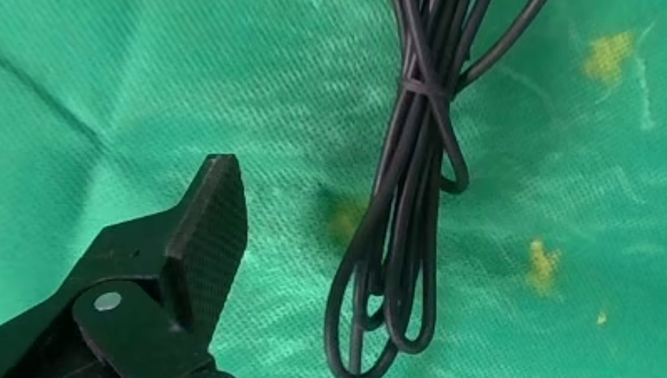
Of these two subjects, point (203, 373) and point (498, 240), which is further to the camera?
point (498, 240)

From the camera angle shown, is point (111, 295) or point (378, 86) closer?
point (111, 295)

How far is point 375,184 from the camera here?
162 millimetres

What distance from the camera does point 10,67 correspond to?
5.96 inches

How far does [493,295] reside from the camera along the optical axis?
18.5 centimetres

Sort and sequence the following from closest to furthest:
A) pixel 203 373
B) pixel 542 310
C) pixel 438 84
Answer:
pixel 203 373 → pixel 438 84 → pixel 542 310

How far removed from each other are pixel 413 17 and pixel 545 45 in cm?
3.9

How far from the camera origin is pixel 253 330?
17.7cm

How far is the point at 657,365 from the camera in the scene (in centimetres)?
20.0

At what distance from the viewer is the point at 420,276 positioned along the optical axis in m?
0.17

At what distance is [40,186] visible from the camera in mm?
159

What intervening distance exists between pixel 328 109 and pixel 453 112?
0.03 meters

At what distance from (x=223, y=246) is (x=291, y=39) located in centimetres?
4.9

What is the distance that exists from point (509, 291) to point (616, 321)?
0.03m

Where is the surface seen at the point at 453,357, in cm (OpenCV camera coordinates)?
(3.1, 4.3, 18.8)

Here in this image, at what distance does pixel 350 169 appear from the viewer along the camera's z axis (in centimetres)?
16.8

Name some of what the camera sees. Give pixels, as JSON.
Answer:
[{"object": "bundled cord", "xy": [433, 59]}]

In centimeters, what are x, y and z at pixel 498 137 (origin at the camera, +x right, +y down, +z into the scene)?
(4.0, -1.2, 17.2)
